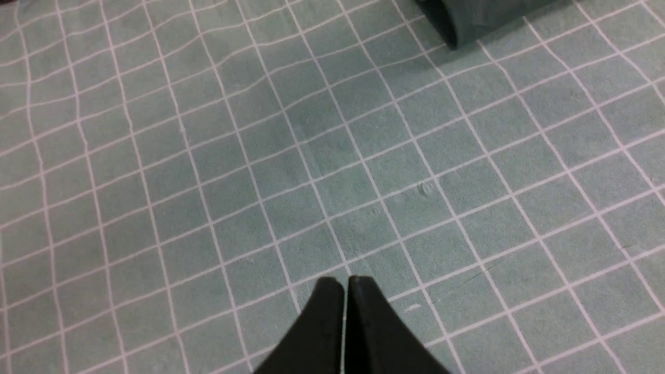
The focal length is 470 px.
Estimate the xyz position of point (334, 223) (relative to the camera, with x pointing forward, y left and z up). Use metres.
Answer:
(0.382, 0.001, -0.025)

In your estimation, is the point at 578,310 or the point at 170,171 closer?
the point at 578,310

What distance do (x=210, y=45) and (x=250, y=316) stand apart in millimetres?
274

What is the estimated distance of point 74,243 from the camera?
0.41 metres

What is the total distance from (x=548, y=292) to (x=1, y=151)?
51.2 centimetres

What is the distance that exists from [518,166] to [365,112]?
136 mm

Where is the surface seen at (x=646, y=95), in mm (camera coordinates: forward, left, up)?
(383, -253, 79)

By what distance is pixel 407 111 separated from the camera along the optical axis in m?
0.41

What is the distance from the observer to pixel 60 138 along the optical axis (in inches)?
18.10

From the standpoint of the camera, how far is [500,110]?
39.7cm

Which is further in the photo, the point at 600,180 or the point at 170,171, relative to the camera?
the point at 170,171

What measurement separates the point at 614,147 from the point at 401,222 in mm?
177

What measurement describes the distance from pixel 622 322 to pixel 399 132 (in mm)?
216

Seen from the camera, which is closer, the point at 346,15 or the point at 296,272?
the point at 296,272

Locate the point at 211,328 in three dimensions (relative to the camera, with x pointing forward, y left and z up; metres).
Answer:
(0.366, 0.096, -0.106)

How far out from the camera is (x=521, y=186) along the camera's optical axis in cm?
37.1

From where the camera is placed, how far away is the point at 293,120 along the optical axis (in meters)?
0.43

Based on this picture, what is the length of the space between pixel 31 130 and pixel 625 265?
0.54 metres

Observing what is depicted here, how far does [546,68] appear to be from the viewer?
0.41 meters

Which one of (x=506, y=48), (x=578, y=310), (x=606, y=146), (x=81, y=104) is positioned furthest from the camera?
(x=81, y=104)

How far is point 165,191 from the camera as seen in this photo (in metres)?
0.42

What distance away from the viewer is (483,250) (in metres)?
0.36

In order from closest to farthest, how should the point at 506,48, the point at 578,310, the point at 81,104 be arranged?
the point at 578,310, the point at 506,48, the point at 81,104
